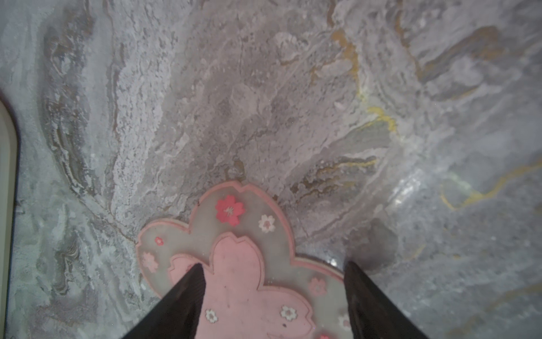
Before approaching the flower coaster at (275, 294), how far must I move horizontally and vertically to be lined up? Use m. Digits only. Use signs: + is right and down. (0.003, 0.029)
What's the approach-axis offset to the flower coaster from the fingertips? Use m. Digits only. 0.008
